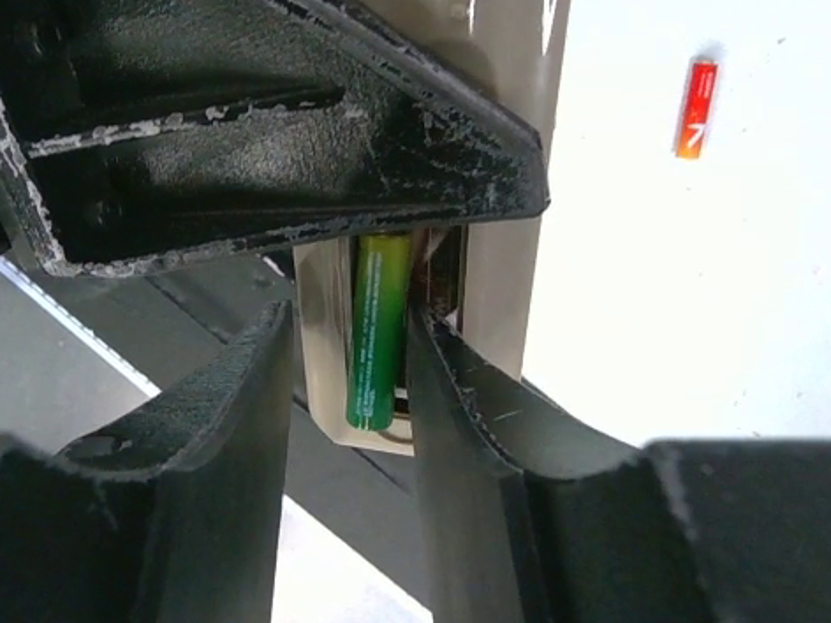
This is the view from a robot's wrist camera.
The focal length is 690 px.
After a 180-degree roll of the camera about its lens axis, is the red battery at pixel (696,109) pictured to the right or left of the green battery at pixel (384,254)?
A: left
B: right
A
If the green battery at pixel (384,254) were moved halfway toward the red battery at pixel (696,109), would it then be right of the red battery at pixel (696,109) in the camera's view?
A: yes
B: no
B
